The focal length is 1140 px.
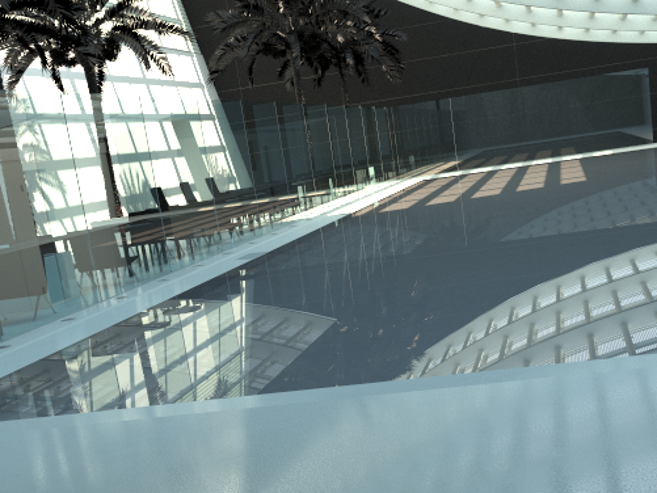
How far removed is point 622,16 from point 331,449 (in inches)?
1269

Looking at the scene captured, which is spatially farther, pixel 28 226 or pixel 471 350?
pixel 28 226

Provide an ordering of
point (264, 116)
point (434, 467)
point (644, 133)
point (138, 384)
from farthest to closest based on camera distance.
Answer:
point (644, 133) > point (264, 116) > point (138, 384) > point (434, 467)

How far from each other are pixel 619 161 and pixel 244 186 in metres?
14.9

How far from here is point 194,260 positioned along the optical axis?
19.1m

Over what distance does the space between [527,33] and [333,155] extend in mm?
14520

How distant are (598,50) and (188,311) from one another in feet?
109

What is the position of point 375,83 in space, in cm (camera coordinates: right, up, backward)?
(181, 605, -4515)

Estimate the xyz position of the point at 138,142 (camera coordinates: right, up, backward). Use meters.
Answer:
(-2.78, 1.48, -17.36)

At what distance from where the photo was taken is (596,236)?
14630mm

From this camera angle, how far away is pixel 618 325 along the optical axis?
27.4 ft

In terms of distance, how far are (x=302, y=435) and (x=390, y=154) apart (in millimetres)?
36241

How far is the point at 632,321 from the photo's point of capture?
27.6 feet

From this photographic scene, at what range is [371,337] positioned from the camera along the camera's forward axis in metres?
9.43

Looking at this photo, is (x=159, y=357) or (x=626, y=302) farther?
(x=159, y=357)

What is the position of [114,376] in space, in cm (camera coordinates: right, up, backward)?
(-175, -106, -935)

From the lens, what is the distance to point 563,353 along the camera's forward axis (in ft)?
25.1

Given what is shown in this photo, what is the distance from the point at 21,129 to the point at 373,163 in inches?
985

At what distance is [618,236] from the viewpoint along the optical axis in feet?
46.8

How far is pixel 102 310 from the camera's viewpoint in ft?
46.4

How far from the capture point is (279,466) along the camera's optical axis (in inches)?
223

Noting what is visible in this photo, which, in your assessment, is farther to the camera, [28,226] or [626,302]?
[28,226]

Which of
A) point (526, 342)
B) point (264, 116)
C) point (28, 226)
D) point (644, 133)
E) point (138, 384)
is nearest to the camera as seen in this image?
point (526, 342)
